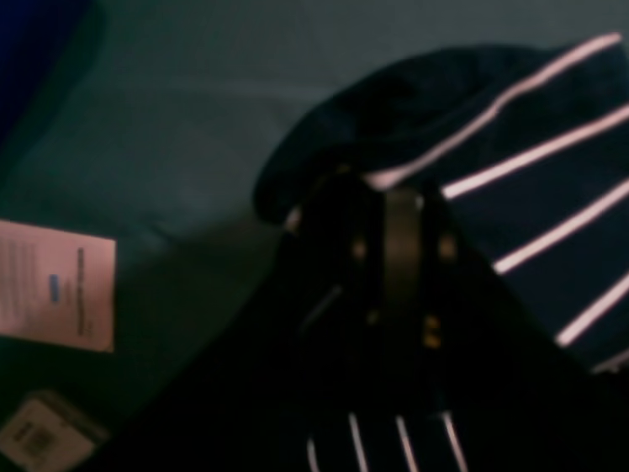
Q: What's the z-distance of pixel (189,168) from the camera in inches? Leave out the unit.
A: 10.2
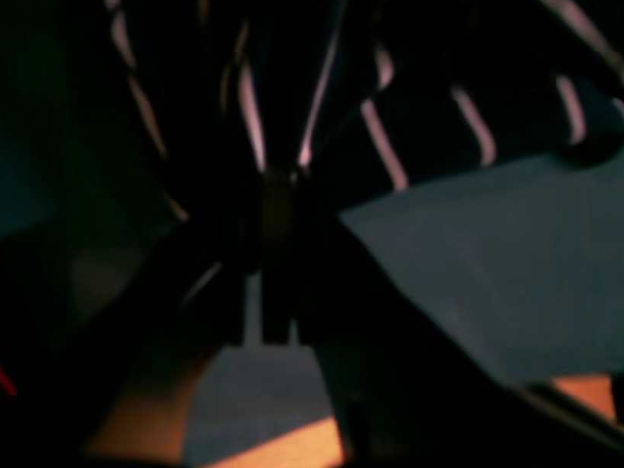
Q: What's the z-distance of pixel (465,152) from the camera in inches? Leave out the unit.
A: 5.4
